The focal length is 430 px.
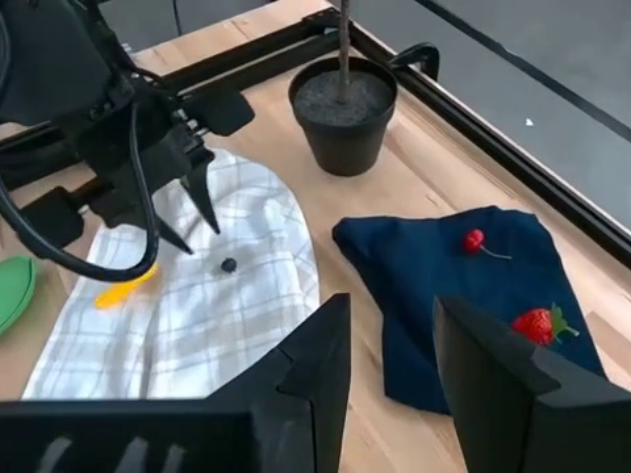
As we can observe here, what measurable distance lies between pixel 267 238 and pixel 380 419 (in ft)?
0.67

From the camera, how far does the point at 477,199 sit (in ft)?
1.61

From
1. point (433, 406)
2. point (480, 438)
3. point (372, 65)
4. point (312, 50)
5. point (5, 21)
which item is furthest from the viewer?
point (312, 50)

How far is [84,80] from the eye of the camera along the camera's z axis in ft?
0.78

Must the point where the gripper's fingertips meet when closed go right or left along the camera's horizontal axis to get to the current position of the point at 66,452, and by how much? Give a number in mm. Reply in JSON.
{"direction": "left", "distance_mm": 42}

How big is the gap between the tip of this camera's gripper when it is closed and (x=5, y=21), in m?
0.23

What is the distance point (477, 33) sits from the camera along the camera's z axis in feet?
6.88

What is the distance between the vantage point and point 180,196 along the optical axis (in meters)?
0.47

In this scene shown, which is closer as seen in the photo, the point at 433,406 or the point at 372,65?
the point at 433,406

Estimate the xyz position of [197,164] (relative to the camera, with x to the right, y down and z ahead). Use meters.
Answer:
(-0.088, -0.054, 0.335)

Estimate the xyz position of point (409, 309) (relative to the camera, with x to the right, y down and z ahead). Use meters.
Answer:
(0.088, 0.068, 0.391)

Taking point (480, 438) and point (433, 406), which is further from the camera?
point (433, 406)

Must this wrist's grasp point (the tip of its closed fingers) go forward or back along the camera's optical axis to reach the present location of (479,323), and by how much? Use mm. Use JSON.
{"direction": "back", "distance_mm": 26}

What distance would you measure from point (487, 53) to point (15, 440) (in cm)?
232.8

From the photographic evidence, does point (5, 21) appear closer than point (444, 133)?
Yes

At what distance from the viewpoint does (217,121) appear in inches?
13.07

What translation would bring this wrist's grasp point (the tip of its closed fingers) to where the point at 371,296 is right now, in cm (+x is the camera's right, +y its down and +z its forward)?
(3.7, 4.2, 32.6)

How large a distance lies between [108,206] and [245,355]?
0.551ft

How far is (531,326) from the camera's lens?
1.220ft

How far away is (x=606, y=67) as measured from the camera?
1.88m

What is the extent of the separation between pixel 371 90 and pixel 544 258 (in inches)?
10.51

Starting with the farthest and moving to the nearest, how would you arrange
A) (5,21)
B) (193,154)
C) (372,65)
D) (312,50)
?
(312,50) → (372,65) → (193,154) → (5,21)

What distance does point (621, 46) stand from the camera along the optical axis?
195.9 cm

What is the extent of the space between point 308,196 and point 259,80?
0.23 meters

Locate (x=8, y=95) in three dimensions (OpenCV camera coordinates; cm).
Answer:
(-15.4, -7.1, 22.9)

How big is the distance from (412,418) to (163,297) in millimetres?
260

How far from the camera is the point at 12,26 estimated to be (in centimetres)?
21.3
